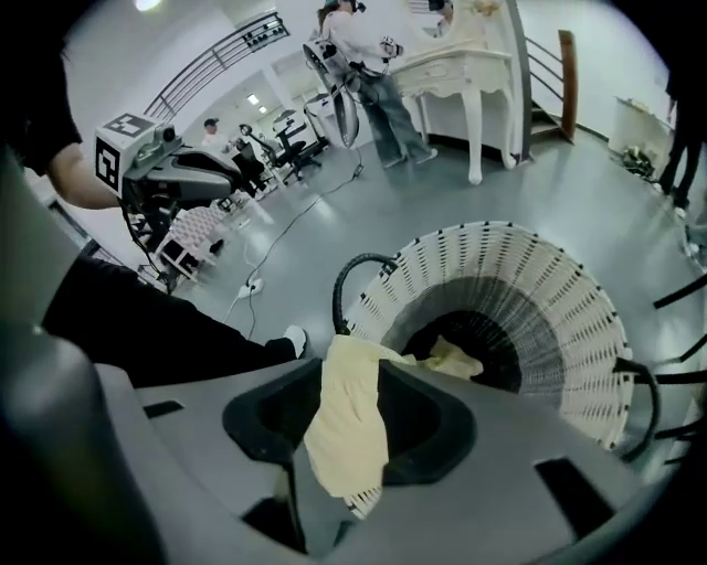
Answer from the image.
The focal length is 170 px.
### Taking 180 centimetres as the threshold, is pixel 329,223 beyond it from the camera? (yes/no)
no

### Give an estimate of the distance between pixel 504,305 and pixel 278,209. Use centimeters.
215.0

### Could you tell me how far apart pixel 410,313 and pixel 329,223 really are, in centimeters?
97.8

### Pixel 278,209 is how far from the camera, in centimeters?
180.9

### In terms of distance to the camera, which is greater: pixel 504,305 or pixel 329,285?
pixel 329,285

### Need depth of pixel 410,313 from the camera. Use centimeters.
36.2

### In three-dimensional space, how far apart are pixel 507,233 and pixel 299,211, in centimeters?
160.9

